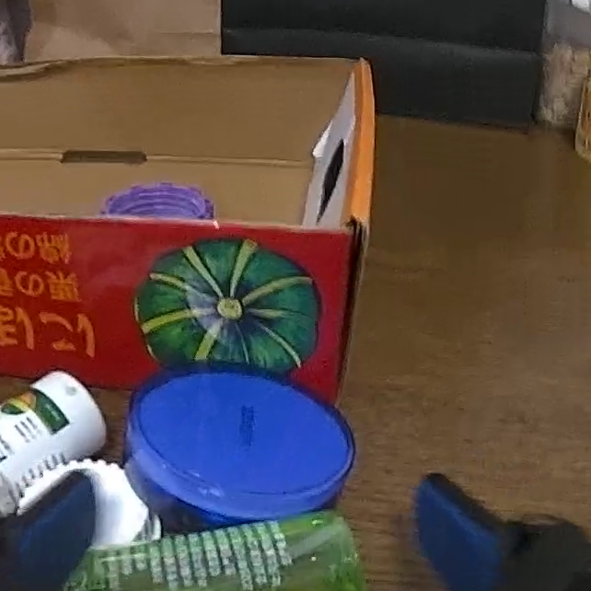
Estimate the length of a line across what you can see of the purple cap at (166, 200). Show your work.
Physical size ≈ 5.2 cm
Edge pixels: (108, 198), (211, 202)
Size in the image = √((211 − 108)² + (202 − 198)²) = 103 px
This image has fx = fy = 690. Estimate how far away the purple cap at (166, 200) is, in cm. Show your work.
Distance = focal length × physical size ÷ size in the image = 690 × 5.2 ÷ 103 = 34.8 cm
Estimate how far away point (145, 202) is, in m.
0.329
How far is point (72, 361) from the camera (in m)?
0.241
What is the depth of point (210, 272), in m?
0.209
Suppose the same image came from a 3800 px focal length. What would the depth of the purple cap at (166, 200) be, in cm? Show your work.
Distance = focal length × physical size ÷ size in the image = 3800 × 5.2 ÷ 103 = 191.8 cm
